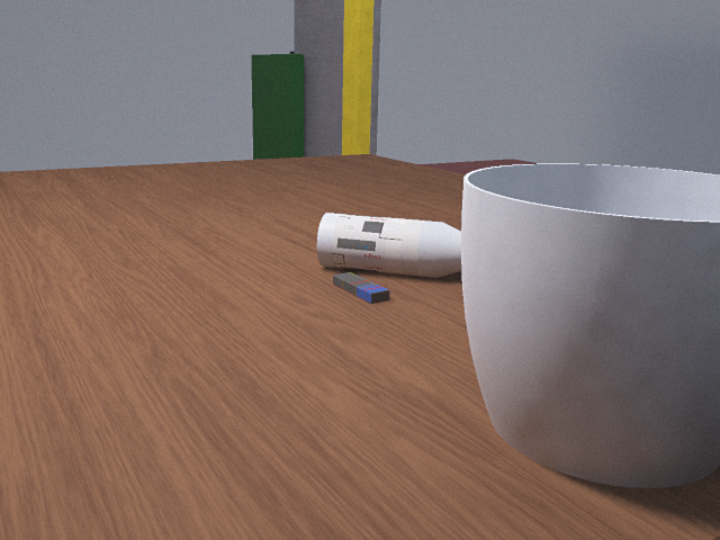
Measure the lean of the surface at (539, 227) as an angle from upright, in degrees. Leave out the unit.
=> 1
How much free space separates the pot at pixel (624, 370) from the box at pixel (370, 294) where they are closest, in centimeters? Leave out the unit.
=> 15.4
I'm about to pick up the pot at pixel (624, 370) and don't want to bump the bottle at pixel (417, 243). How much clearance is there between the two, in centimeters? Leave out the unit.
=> 16.9
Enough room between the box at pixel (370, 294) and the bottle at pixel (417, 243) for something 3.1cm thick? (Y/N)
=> N
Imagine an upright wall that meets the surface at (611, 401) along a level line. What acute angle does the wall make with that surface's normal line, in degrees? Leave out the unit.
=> 77
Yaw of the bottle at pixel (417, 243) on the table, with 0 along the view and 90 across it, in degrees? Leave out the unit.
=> 75
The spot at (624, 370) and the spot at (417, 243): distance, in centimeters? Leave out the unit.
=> 33.1
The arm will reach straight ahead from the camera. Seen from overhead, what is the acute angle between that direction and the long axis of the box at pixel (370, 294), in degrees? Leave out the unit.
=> 34
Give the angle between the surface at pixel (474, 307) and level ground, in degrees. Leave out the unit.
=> 81
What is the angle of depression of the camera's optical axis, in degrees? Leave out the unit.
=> 16
